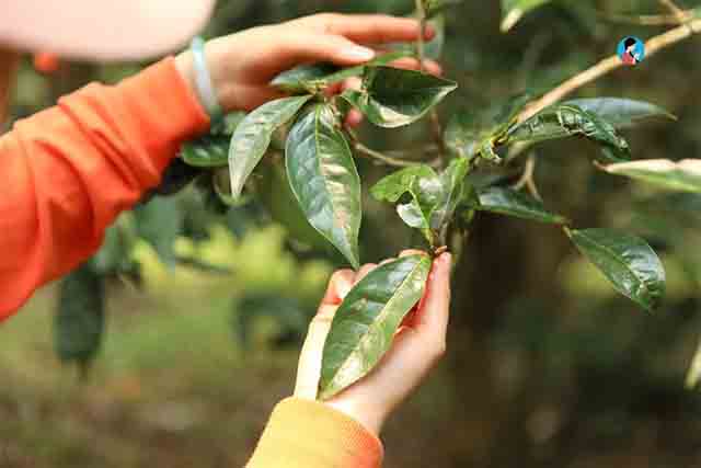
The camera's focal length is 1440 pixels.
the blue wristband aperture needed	1.1 cm
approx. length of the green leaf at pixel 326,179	9.2 cm
